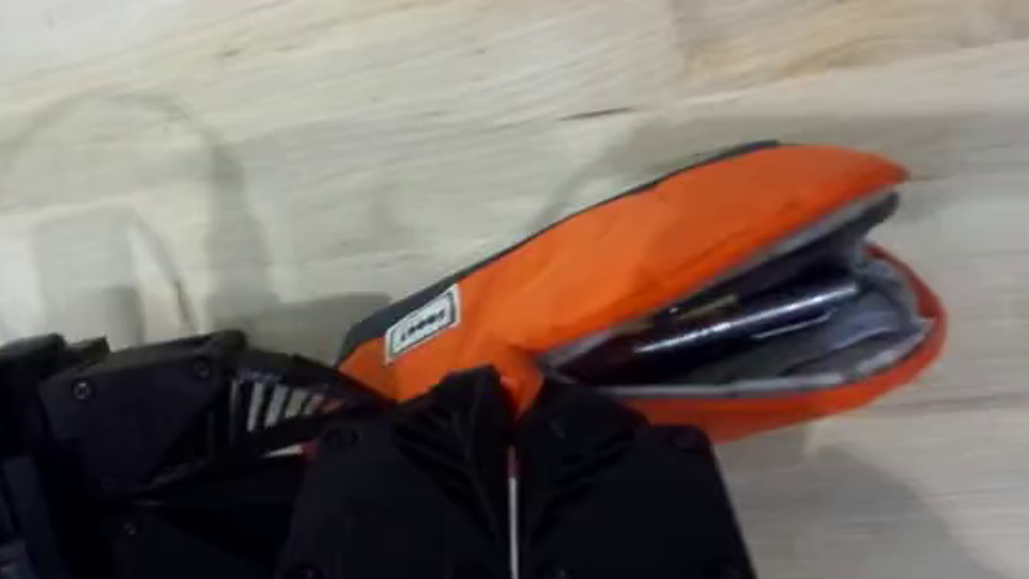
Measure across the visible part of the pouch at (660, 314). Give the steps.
Actual span ≈ 18.4 cm
Edge pixels: (380, 392), (886, 252)
Span in the image = √((886 - 380)² + (392 - 252)²) = 525 px
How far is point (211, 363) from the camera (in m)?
0.214
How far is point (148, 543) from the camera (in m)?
0.219
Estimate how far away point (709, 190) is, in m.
0.219
